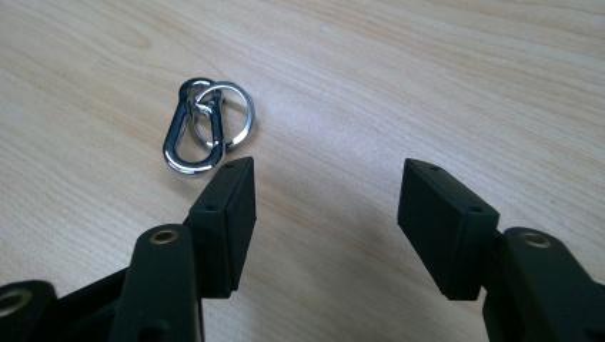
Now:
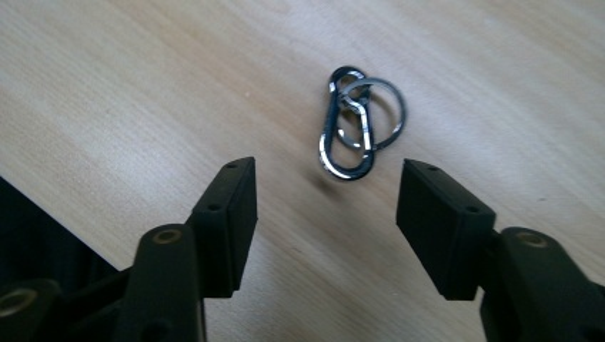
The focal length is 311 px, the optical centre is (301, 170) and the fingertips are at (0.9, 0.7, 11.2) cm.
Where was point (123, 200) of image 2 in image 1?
out of view
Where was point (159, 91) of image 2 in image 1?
[26, 128]
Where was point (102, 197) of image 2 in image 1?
out of view
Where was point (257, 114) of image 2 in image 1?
[120, 135]
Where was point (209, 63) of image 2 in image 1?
[76, 97]
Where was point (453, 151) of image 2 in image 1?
[310, 139]
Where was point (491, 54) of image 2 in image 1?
[333, 52]
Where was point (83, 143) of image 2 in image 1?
out of view
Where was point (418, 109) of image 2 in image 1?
[272, 106]
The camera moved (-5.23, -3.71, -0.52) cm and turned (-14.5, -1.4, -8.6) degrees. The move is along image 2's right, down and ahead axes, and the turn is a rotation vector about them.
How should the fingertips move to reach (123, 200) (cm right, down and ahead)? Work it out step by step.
Same point in image 1: out of view, so can't triangulate
Depth by eye ≈ 13.5 cm
Right of the camera = (x − centre x) × depth / focal length = (123 − 301) × 13.5 / 311 = -7.7 cm
Down from the camera = (y − centre y) × depth / focal length = (200 − 170) × 13.5 / 311 = 1.3 cm
From the fingertips = (right, down, depth) − fingertips = (-7.7, 1.3, 13.5) − (0.9, 0.7, 11.2) = (-8.6, 0.6, 2.3) cm
Between the fingers? no
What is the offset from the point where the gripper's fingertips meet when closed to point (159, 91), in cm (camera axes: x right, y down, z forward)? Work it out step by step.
Same point in image 1: (26, 128)
Lens distortion: small
Corrected for the turn = (26, 128) rotated by (14.5, 1.4, 8.6) degrees = (32, 1)
Shift in x = 32 − 159 = -127 px
Pixels from centre = 32 − 301 = -269 px
Depth = (focal length × move right − pixels from centre × move ahead) / shift = (311 × (-5.23) − (-269) × (-0.52)) / (-127) = (-1626.53 − 139.88) / (-127) = -1766.41 / (-127) = 13.9 cm
Right of the camera = (x − centre x) × depth / focal length = (159 − 301) × 13.9 / 311 = -6.3 cm
Down from the camera = (y − centre y) × depth / focal length = (91 − 170) × 13.9 / 311 = -3.5 cm
From the fingertips = (right, down, depth) − fingertips = (-6.3, -3.5, 13.9) − (0.9, 0.7, 11.2) = (-7.2, -4.2, 2.7) cm
Between the fingers? no
